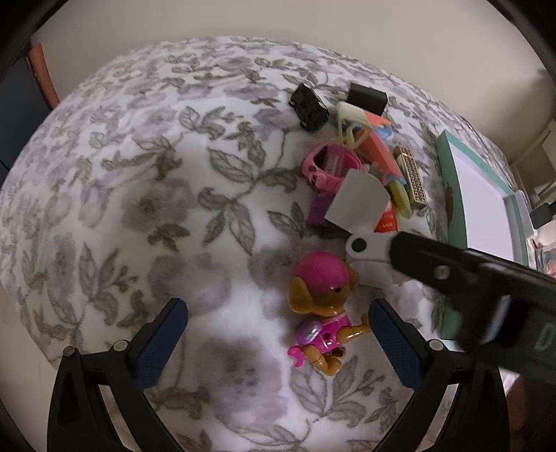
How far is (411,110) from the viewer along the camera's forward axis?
26.5 cm

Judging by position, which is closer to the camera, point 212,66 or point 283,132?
point 283,132

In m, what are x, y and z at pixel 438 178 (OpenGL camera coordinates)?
(0.208, 0.078, -0.210)

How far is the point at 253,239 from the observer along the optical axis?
160 mm

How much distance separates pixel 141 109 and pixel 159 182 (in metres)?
0.160

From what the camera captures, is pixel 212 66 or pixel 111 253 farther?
pixel 212 66

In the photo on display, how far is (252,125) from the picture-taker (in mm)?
207

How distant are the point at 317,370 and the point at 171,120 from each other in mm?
292

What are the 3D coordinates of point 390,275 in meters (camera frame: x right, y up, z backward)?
(0.074, -0.024, -0.125)

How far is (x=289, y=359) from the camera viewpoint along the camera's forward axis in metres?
0.130

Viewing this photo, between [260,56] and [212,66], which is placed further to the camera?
[260,56]

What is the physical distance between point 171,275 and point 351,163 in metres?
0.176

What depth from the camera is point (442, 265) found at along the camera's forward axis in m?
0.066

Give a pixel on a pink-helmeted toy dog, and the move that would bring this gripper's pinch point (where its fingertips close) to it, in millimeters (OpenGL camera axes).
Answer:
[321, 313], offset (27, -10, 8)

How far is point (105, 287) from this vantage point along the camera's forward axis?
0.436ft

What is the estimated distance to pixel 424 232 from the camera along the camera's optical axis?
0.178 meters

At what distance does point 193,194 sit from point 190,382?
0.489 ft

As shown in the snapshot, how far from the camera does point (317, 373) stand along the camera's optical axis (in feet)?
0.418
